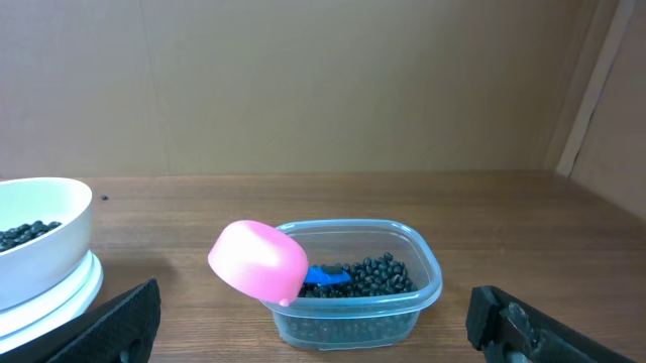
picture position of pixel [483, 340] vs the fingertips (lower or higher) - Lower.
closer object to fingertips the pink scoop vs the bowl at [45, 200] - The pink scoop.
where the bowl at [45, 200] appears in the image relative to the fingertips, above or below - Above.
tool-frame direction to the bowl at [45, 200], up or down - Down.
